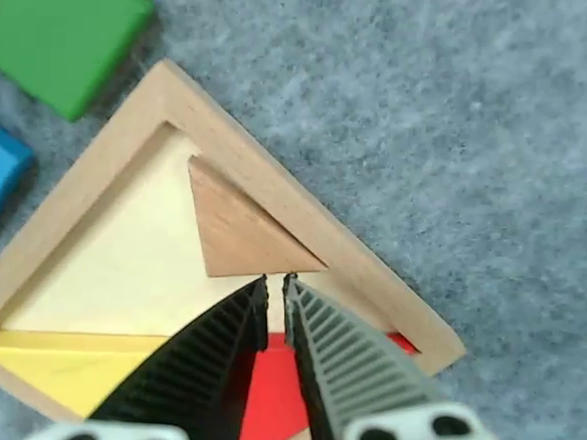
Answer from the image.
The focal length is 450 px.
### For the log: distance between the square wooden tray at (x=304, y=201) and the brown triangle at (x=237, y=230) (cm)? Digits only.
2.1

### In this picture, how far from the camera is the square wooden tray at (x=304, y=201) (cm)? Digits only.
12.1

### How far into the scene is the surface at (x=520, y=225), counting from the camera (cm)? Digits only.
13.2

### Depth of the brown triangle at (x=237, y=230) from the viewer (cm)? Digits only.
12.8

